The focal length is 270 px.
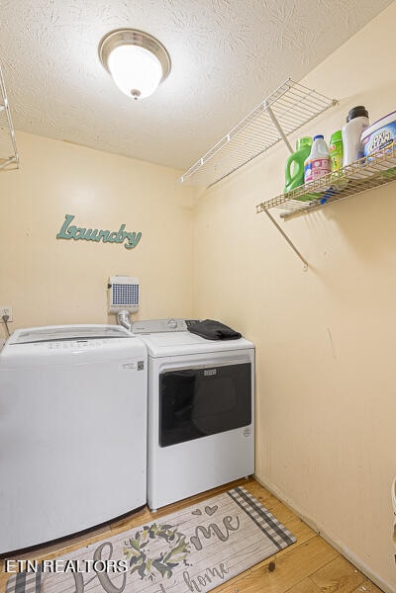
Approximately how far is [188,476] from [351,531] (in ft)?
2.70

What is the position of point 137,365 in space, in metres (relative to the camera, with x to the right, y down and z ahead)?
(-0.33, 0.37, 1.47)

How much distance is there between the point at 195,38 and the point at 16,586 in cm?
243

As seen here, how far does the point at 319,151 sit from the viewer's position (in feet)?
3.64

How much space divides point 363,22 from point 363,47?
0.28 ft

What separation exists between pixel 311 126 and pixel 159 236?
4.50 ft

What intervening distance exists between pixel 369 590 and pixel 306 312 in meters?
1.15

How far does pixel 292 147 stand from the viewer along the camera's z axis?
1.52 meters

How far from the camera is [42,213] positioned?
1902 mm

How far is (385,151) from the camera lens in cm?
86

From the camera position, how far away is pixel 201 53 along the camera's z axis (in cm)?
127

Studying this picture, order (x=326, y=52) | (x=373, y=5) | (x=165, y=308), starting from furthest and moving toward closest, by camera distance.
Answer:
(x=165, y=308), (x=326, y=52), (x=373, y=5)

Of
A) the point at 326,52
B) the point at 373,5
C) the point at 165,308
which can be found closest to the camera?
the point at 373,5

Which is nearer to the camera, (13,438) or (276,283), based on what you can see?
(13,438)

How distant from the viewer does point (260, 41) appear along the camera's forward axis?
1.21m

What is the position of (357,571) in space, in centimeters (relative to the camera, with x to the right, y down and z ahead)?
(68, 118, 117)

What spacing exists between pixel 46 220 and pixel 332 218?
1820 millimetres

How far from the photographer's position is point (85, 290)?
205 centimetres

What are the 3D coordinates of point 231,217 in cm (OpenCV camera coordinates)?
(25, -59, 203)

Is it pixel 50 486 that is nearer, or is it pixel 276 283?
pixel 50 486

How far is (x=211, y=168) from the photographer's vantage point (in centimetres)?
223

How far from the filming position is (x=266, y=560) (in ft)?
4.07
